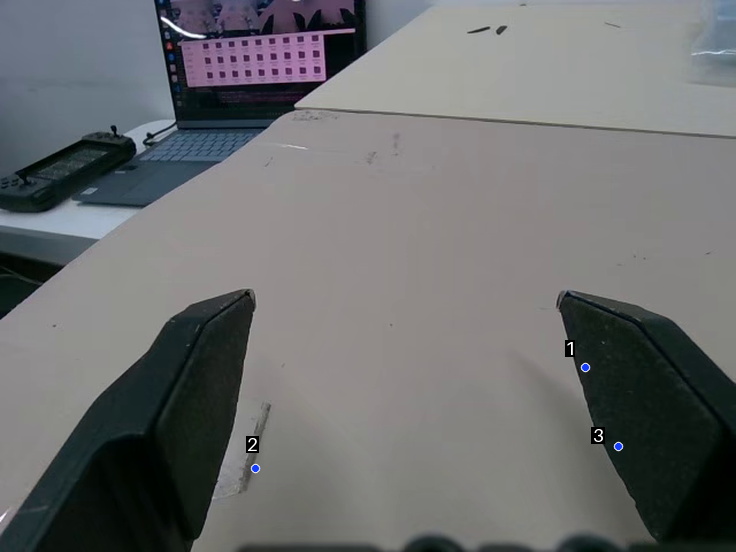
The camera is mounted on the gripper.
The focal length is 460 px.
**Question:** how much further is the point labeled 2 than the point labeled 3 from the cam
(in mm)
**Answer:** 30 millimeters.

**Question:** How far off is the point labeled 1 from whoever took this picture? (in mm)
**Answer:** 93 millimeters.

